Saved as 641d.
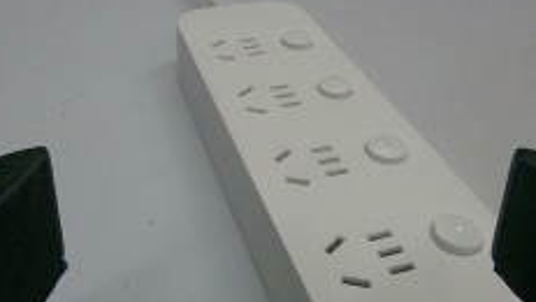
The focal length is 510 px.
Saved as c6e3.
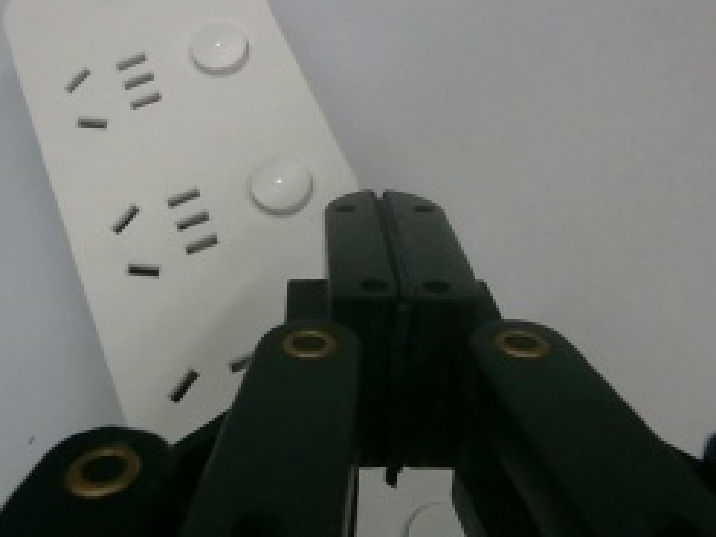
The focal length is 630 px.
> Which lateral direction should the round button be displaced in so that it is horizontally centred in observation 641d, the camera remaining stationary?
left
